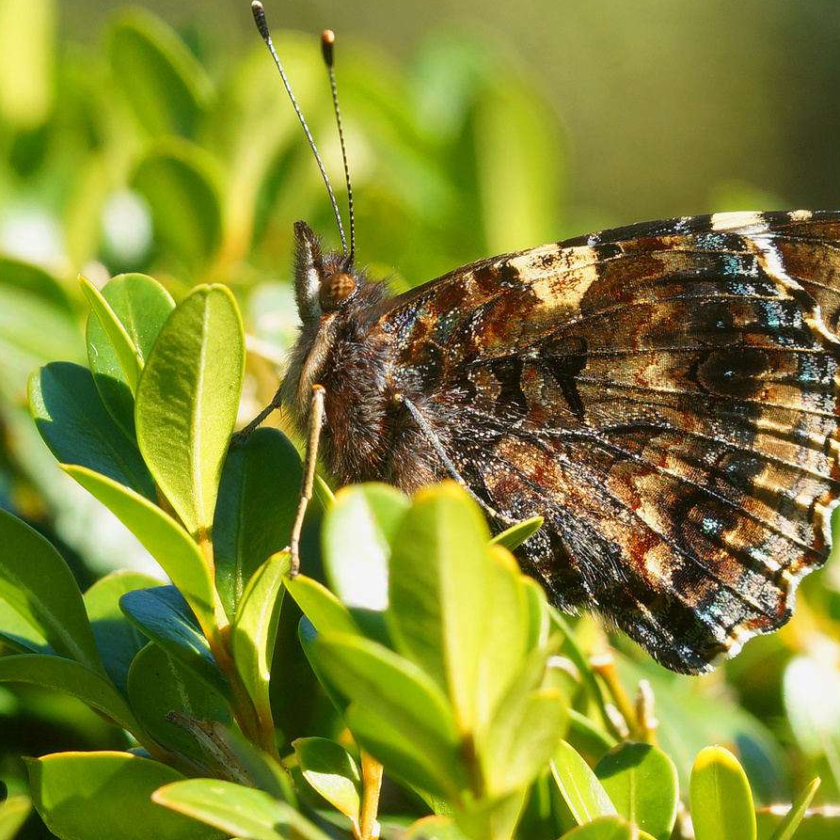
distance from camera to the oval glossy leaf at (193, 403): 3 inches
